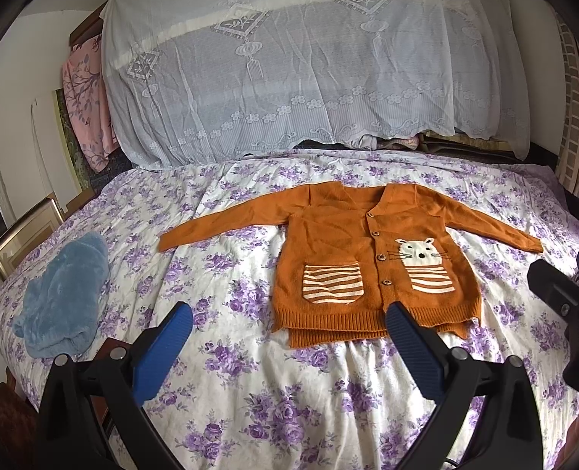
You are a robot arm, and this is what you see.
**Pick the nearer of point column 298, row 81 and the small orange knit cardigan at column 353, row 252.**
the small orange knit cardigan at column 353, row 252

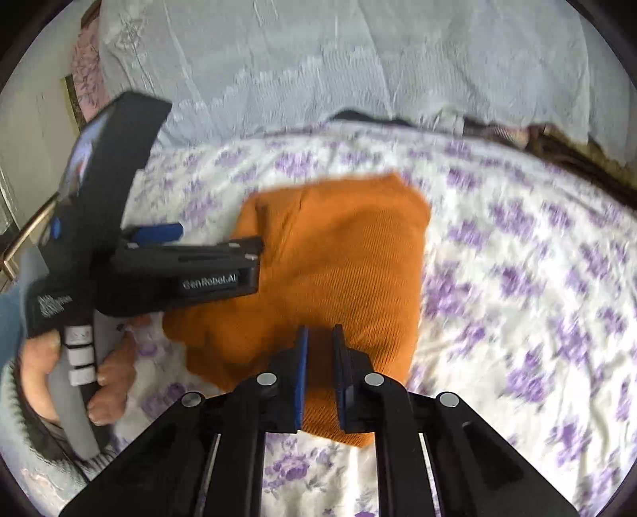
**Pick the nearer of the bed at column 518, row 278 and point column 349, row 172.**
the bed at column 518, row 278

